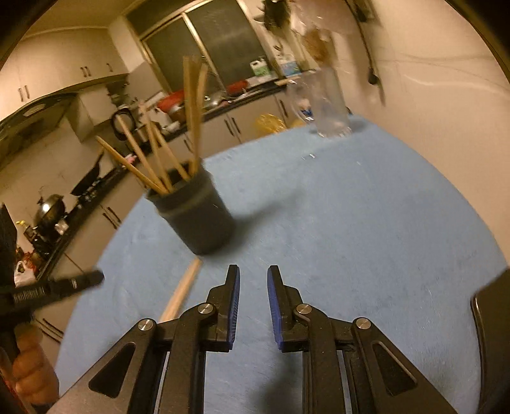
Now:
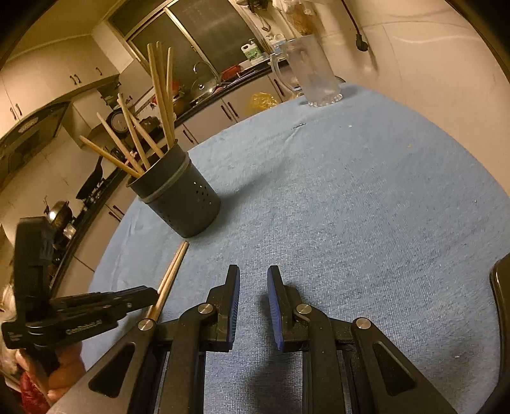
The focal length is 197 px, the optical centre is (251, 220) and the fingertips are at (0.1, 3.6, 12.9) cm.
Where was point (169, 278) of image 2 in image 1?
[181, 293]
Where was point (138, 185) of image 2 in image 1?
[159, 200]
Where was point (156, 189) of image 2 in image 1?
[176, 206]
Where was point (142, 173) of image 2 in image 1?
[163, 187]
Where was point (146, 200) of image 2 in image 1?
[165, 215]
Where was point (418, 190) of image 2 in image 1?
[416, 228]
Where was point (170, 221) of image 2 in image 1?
[185, 238]
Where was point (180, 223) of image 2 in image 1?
[196, 241]
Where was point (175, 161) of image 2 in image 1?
[198, 182]
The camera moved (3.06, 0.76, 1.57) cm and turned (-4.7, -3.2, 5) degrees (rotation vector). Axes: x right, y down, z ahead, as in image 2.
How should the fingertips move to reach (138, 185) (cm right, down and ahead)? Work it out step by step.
In image 1: (159, 200)
Lens distortion: too large to triangulate
Estimated depth ≈ 18.0 cm
Right of the camera ≈ -11.9 cm
Down from the camera ≈ -3.6 cm
Offset = (right, down, depth) - fingertips = (-11.9, -3.6, 18.0) - (0.1, 3.6, 12.9) = (-12.0, -7.2, 5.1) cm
Between the fingers? no
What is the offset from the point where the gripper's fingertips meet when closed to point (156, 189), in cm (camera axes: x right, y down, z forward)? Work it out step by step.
In image 1: (176, 206)
Lens distortion: too large to triangulate
Estimated depth ≈ 18.5 cm
Right of the camera ≈ -9.8 cm
Down from the camera ≈ -3.2 cm
Offset = (right, down, depth) - fingertips = (-9.8, -3.2, 18.5) - (0.1, 3.6, 12.9) = (-9.9, -6.8, 5.6) cm
Between the fingers? no
